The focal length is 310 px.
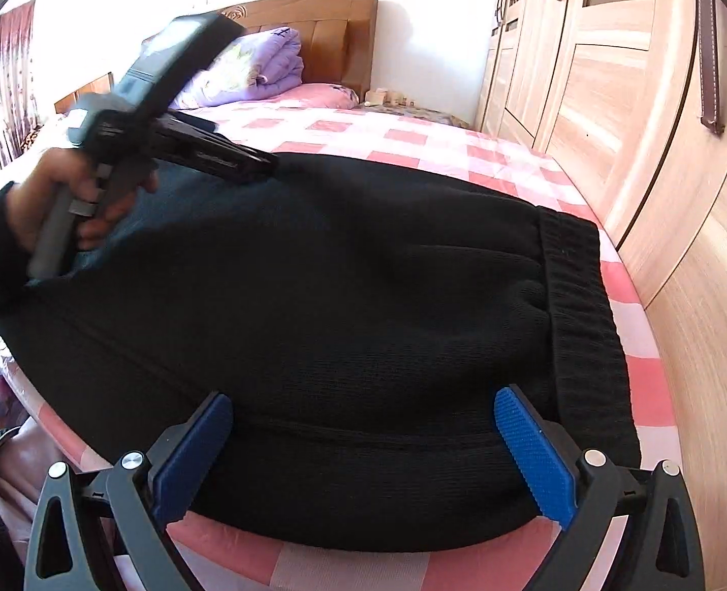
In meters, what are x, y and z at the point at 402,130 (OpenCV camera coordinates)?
(0.056, -0.242, 0.413)

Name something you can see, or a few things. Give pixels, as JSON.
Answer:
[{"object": "wardrobe", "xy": [617, 97]}]

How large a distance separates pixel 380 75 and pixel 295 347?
1.83 meters

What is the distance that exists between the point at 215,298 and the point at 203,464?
8.1 cm

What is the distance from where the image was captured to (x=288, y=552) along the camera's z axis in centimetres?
8.5

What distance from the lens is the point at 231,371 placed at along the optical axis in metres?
0.12

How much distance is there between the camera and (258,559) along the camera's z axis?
8.2cm

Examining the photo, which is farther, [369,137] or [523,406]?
[369,137]

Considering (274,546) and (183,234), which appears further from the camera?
(183,234)

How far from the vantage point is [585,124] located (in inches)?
12.39

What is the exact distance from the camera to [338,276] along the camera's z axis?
14.8cm

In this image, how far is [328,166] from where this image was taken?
8.72 inches

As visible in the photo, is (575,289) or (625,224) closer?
(575,289)

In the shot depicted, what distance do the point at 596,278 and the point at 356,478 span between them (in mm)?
169

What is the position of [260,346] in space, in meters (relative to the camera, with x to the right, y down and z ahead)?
(-0.042, 0.021, 0.123)

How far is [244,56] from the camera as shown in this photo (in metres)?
0.94

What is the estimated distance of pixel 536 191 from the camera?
1.010 feet

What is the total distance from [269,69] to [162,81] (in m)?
1.27
